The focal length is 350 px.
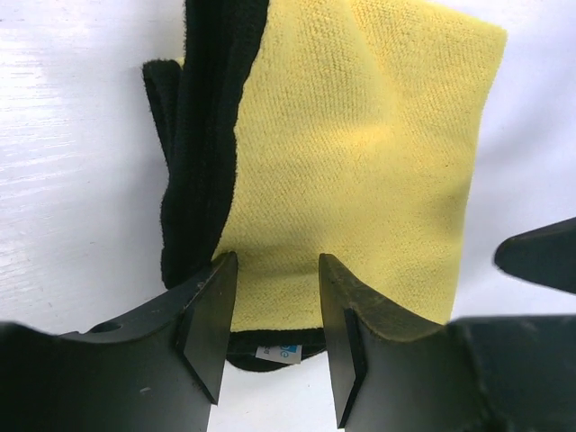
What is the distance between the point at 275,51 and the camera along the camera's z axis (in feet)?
0.384

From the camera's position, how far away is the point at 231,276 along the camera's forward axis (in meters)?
0.133

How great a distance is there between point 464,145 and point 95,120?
6.28 inches

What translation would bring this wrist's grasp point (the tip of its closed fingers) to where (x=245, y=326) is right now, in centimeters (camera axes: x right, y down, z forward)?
(-1.4, 3.0, 0.5)

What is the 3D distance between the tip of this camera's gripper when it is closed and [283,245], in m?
0.007

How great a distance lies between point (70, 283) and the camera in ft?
0.418

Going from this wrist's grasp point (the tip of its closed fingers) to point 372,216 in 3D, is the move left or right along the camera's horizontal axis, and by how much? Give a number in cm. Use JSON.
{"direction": "right", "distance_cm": 4.4}

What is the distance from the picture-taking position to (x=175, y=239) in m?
0.127

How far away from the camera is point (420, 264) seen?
18.4 cm

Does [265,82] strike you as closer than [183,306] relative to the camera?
No

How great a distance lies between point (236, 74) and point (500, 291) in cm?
24.4

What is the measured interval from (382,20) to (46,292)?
0.521 ft

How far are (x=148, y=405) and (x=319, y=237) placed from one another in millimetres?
103

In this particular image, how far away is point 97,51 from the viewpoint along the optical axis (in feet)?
0.355

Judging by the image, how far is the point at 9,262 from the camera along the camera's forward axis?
0.117m

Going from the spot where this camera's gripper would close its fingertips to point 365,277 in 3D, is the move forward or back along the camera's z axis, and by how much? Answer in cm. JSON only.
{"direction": "forward", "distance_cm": 2.5}

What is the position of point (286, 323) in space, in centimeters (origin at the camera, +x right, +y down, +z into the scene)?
(-0.2, 4.7, 16.2)

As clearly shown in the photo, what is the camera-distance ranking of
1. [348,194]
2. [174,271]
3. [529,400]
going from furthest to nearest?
[348,194]
[174,271]
[529,400]

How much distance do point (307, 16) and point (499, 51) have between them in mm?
93

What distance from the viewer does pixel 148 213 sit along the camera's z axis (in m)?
0.131

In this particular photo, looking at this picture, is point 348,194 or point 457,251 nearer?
point 348,194

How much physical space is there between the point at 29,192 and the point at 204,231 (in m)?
0.057

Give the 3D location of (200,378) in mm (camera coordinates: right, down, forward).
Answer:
(-23, 40, 89)

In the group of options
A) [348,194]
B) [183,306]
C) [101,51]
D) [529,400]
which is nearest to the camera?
[529,400]

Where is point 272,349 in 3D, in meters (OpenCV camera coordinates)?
(-0.009, 0.061, 0.166)

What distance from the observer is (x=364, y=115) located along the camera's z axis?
143 millimetres

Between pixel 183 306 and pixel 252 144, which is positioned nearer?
pixel 183 306
